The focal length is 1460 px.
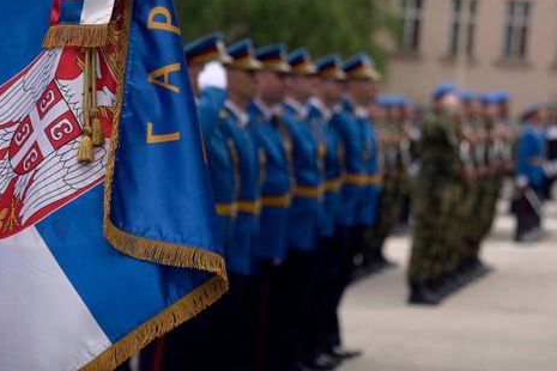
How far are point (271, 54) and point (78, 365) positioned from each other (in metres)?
4.03

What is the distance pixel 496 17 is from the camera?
178 feet

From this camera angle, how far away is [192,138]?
4.60 metres

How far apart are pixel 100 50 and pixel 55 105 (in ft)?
0.75

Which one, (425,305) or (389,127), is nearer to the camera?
(425,305)

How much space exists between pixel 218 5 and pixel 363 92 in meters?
26.9

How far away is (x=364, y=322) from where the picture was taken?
12.0m

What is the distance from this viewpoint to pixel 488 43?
180 feet

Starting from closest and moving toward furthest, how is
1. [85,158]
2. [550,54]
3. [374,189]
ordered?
[85,158], [374,189], [550,54]

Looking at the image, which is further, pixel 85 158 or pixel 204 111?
pixel 204 111

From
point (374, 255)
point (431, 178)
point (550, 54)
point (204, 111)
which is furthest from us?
point (550, 54)

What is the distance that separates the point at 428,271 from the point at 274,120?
211 inches

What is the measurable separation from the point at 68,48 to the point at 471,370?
5734 millimetres

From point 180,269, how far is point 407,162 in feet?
44.4

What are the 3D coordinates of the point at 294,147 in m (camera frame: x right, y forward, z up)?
(0.09, 8.59, 0.22)

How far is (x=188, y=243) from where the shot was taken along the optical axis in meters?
4.54

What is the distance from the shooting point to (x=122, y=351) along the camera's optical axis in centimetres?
452

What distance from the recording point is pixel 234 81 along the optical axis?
7.59m

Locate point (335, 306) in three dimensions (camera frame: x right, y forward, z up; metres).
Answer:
(0.39, 9.81, -0.81)

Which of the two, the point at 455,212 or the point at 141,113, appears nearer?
the point at 141,113

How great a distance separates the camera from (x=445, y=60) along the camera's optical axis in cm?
5593

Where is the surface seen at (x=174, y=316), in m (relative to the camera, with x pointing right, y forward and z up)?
(-0.32, 4.54, -0.41)

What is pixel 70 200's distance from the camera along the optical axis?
4.59 meters
